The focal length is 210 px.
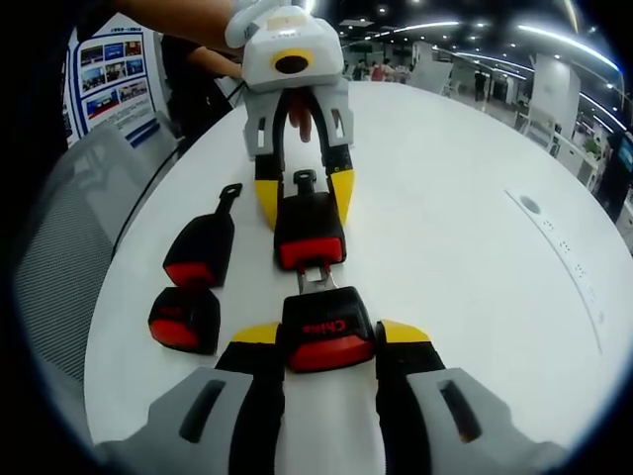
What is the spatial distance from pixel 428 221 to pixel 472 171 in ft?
0.511

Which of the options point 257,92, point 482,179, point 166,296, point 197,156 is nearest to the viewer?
point 166,296

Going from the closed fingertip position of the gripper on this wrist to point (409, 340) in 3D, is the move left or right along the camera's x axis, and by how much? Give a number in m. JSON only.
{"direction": "right", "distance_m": 0.036}

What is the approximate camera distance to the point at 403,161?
0.865 feet

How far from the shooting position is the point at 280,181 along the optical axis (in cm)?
17.6

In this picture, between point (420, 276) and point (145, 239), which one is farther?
point (145, 239)

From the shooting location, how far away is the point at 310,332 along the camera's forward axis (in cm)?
10.2

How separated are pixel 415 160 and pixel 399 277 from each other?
19.6 cm

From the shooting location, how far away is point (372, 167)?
0.254 m

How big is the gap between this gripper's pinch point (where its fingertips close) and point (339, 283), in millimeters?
37

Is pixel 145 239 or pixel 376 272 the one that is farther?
pixel 145 239

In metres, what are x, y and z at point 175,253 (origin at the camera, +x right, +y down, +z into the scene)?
(-0.116, 0.016, 0.136)

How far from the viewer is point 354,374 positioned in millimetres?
104

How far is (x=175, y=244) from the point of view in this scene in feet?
0.474

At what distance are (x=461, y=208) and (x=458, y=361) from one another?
0.161 metres

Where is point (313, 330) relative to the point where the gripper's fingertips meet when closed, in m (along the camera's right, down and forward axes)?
(-0.009, -0.011, -0.023)

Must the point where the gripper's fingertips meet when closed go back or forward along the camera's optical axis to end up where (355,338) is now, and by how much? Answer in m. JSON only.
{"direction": "back", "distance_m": 0.027}

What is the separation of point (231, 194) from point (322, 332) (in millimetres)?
202

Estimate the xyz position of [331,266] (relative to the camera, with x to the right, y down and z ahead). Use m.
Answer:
(0.007, 0.025, 0.161)

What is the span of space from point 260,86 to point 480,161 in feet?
1.120

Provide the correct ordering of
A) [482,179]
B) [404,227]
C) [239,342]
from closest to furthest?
1. [239,342]
2. [404,227]
3. [482,179]

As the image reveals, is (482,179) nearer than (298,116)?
No

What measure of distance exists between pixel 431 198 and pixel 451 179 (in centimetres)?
6.4

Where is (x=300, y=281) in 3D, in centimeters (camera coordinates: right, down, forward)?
(-1.6, 3.5, 14.9)

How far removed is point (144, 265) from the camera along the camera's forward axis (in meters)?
0.171

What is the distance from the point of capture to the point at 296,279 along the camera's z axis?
0.158m

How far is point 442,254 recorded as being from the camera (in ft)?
0.519
